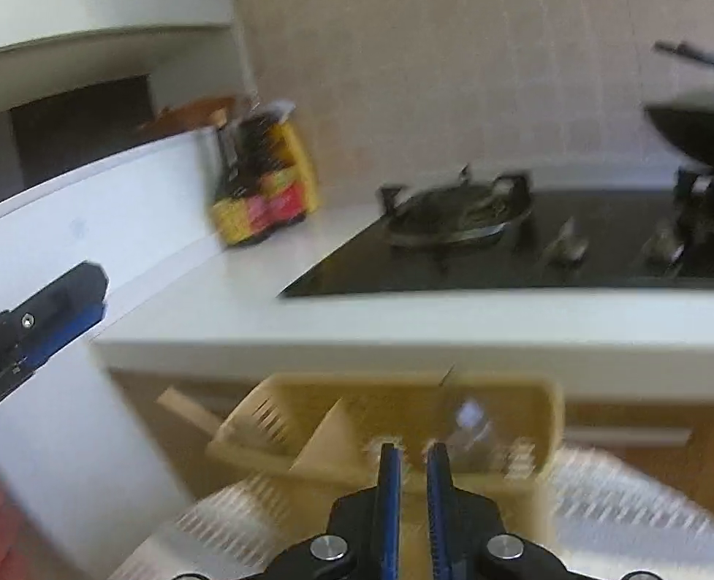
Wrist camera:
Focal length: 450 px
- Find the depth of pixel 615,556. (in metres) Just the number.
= 0.22
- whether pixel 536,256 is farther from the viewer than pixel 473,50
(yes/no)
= No.
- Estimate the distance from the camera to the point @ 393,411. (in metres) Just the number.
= 0.26
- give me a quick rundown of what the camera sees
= A blurry view of a kitchen with a black cooktop set in a white counter and a dark pan at the right edge. Some dark bottles with red and yellow labels stand in the corner by the tiled wall. In front of the counter is a yellowish plastic basket with a few items in it, and black and blue gripper parts show at the bottom and left.
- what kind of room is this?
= a kitchen
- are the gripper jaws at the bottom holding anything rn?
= No, there's nothing between the two jaws.
